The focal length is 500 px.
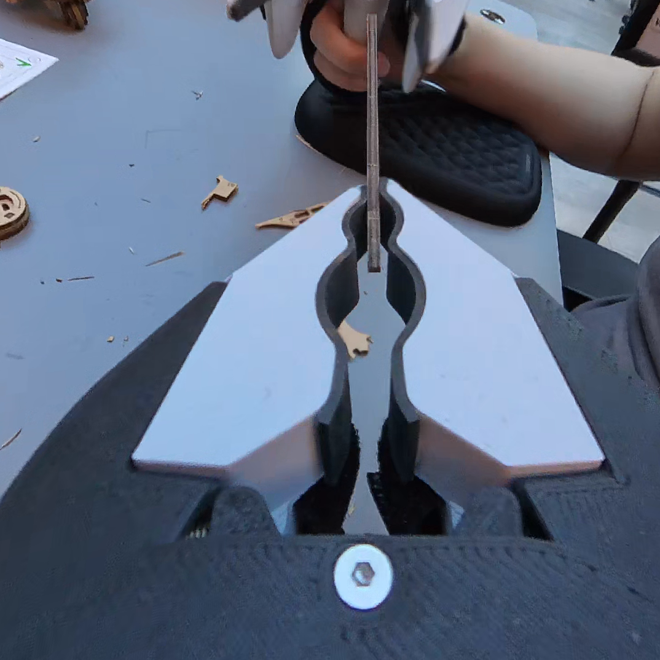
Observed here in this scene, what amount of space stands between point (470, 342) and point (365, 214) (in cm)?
5.2

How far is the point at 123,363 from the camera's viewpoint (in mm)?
85

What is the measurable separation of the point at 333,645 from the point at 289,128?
1.036ft

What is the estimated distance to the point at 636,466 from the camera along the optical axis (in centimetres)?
6.5

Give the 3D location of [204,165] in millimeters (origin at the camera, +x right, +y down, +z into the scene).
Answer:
(-71, -98, 281)

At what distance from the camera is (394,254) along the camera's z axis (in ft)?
0.332

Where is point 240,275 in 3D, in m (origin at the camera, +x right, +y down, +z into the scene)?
(-0.017, -0.012, 0.100)

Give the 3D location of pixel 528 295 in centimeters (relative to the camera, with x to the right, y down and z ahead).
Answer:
(3.7, -0.7, 8.9)

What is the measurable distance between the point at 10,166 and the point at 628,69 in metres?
0.423

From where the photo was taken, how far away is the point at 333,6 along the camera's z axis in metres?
0.245

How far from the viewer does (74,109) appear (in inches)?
11.03

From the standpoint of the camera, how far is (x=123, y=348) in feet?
0.704

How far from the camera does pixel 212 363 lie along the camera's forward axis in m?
0.084

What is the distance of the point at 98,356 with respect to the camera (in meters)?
0.211

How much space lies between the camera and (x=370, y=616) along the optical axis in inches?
2.13
